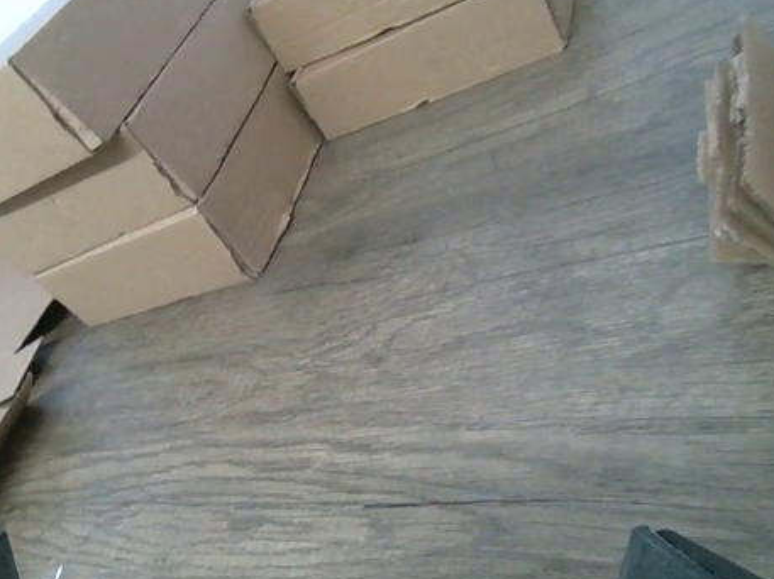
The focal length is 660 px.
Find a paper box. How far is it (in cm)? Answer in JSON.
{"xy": [158, 166], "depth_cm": 37.7}
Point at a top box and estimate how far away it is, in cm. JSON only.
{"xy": [56, 90], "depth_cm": 34.0}
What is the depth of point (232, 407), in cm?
35.7
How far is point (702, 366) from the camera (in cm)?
22.0
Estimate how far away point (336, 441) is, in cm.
29.7
